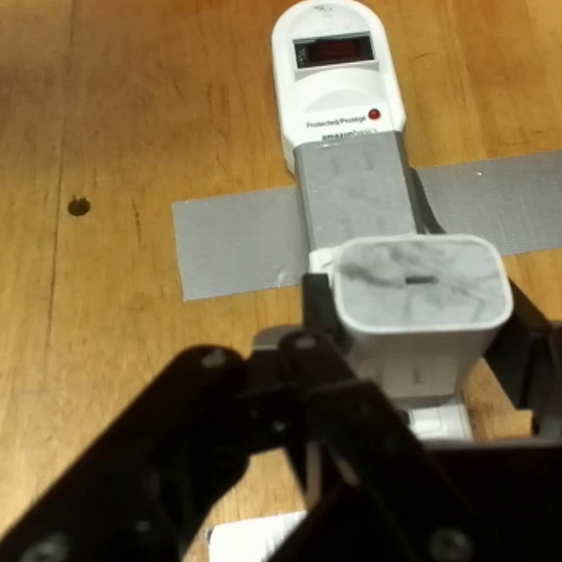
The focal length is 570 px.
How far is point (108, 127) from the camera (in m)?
0.265
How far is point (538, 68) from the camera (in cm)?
27.5
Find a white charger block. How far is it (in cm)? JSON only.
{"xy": [421, 287], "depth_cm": 14.2}
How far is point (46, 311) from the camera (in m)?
0.228
